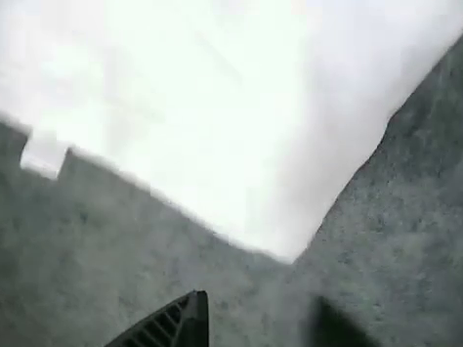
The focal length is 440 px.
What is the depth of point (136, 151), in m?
0.20
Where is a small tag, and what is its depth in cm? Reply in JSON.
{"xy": [43, 155], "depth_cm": 19.7}
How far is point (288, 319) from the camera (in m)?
0.23
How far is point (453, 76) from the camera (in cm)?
18.0
